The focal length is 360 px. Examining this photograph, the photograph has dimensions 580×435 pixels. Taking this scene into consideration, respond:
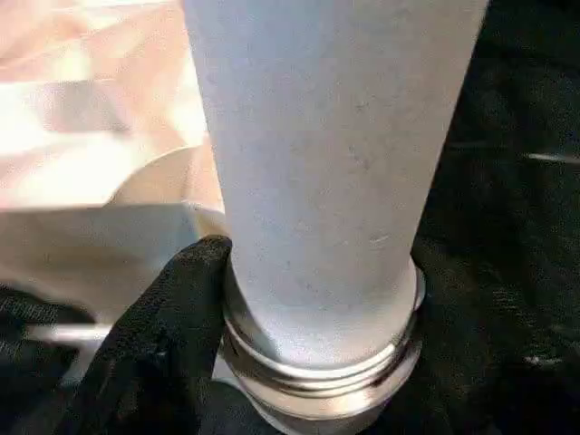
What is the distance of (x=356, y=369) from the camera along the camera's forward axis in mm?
81

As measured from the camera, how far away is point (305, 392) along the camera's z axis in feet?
0.27

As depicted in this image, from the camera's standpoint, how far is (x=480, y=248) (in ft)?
0.64

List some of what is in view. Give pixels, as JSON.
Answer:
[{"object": "ring", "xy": [319, 384]}, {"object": "leg", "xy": [336, 163]}]

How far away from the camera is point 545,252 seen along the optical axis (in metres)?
0.19

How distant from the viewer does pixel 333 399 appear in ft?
0.27
